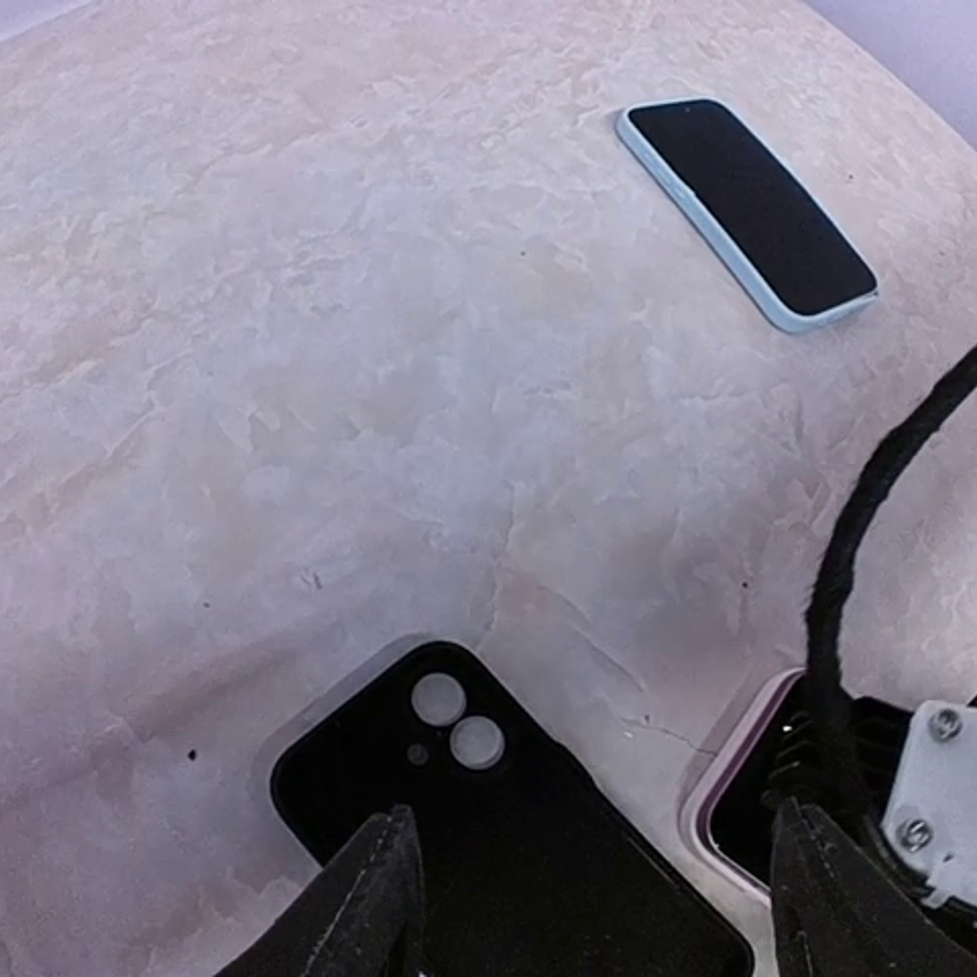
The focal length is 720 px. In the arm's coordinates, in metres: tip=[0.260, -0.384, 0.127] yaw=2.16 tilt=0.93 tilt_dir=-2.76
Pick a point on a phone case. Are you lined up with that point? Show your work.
Phone case: pixel (780, 316)
Going straight down, the gripper lands at: (490, 827)
Error right in the image ~ 0.119 m
Error up in the image ~ 0.203 m
Image right, in the arm's axes = (cos(yaw), sin(yaw)) = (cos(2.16), sin(2.16)) = (-0.556, 0.831)
Image up, in the arm's axes = (-sin(yaw), cos(yaw)) = (-0.831, -0.556)
Move = error right * image right + error up * image up = 0.119 * (-0.556, 0.831) + 0.203 * (-0.831, -0.556) = (-0.235, -0.014) m
Target = tip + move = (0.260, -0.384) + (-0.235, -0.014) = (0.025, -0.398) m
Distance to move = sqrt((-0.235)**2 + (-0.014)**2) = 0.235 m
Lined up (within 0.02 m)? 0.235 >= 0.02, so no
